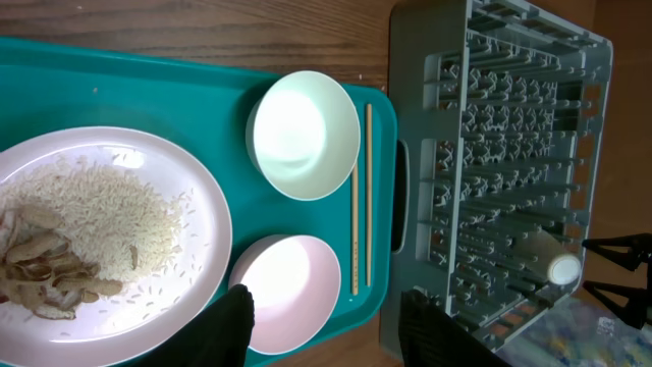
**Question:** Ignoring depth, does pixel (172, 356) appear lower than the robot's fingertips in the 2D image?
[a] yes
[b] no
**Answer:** [a] yes

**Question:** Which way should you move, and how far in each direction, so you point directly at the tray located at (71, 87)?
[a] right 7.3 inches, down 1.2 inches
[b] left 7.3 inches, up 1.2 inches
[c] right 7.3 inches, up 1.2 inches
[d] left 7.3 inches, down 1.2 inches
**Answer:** [b] left 7.3 inches, up 1.2 inches

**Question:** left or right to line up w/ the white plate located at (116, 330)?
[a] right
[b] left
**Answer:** [b] left

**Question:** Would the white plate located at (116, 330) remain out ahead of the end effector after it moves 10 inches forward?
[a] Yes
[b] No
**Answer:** [b] No

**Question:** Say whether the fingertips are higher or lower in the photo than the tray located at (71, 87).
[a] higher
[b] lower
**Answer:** [b] lower

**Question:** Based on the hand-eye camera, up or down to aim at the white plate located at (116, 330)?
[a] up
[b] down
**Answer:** [b] down

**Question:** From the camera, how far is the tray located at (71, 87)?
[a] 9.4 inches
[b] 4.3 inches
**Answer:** [a] 9.4 inches

